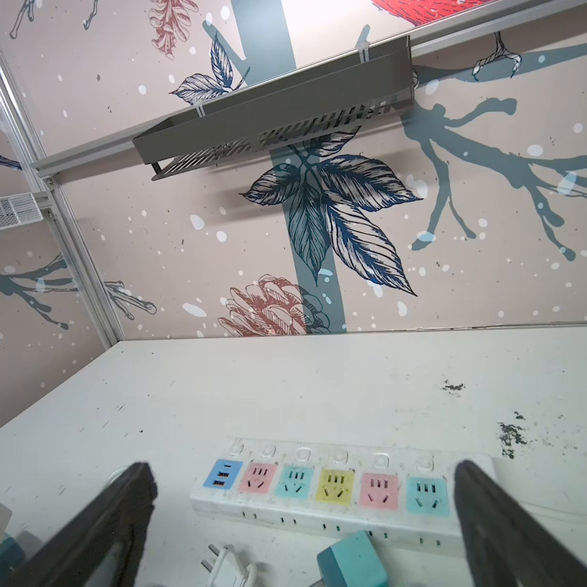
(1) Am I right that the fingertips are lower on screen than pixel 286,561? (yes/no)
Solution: No.
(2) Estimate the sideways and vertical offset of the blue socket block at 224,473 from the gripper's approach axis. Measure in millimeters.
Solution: 84 to the left, then 246 down
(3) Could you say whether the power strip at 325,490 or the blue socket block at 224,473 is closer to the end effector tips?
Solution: power strip
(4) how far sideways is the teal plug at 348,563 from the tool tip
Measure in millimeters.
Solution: 38 to the right
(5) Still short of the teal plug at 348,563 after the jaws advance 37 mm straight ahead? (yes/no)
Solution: Yes.
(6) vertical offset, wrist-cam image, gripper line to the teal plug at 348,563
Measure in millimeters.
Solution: 212 down
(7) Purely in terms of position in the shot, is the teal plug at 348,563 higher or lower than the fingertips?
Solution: Lower.
